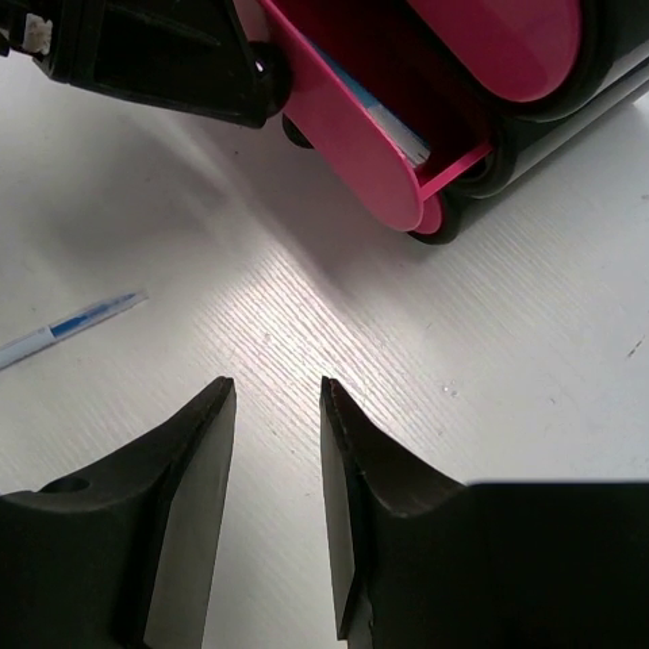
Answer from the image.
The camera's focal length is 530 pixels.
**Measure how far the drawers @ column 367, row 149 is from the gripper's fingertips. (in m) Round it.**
0.11 m

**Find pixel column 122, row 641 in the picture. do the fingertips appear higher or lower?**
higher

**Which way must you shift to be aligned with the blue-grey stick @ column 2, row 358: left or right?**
left

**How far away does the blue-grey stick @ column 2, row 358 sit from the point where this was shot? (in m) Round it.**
0.27 m

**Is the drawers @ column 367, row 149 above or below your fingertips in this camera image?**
above

